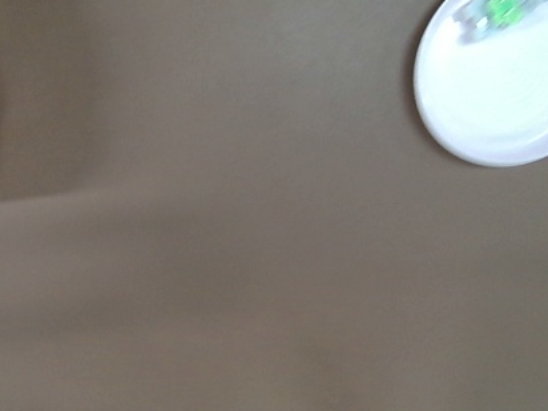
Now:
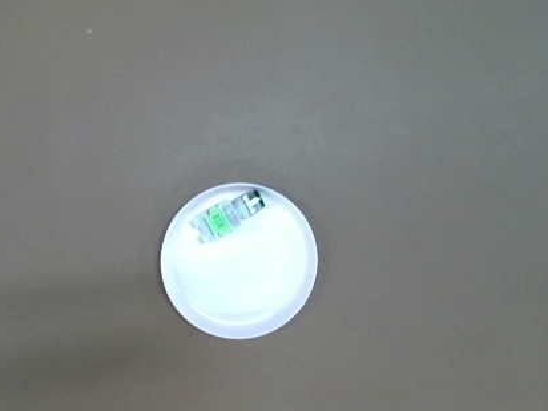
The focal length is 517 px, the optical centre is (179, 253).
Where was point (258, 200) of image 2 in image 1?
out of view
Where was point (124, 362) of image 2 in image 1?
[350, 195]
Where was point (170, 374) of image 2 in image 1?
[405, 210]
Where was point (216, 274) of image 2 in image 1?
[479, 85]
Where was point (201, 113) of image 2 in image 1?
out of view
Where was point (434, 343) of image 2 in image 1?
out of view
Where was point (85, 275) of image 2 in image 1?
[314, 85]
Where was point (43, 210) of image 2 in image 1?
out of view
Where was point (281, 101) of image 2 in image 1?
out of view
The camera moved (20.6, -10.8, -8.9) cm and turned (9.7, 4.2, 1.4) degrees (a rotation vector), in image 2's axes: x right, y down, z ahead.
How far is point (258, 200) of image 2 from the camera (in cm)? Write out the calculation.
Match in image 1: out of view, so can't triangulate
Estimated depth ≈ 58.5 cm
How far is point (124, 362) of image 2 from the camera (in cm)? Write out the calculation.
Match in image 1: (350, 195)
Lens distortion: small
Without the rotation = (350, 195) rotated by (-9.7, -4.2, -1.4) degrees = (308, 280)
Parallax in x = 308 − 124 = 184 px
Pixels from centre = 308 − 179 = 129 px
Depth = (focal length × move right − pixels from centre × move ahead) ÷ parallax = (517 × 20.6 − 129 × (-8.9)) ÷ 184 = (10650.2 − (-1148.1)) ÷ 184 = 11798.3 ÷ 184 = 64.1 cm
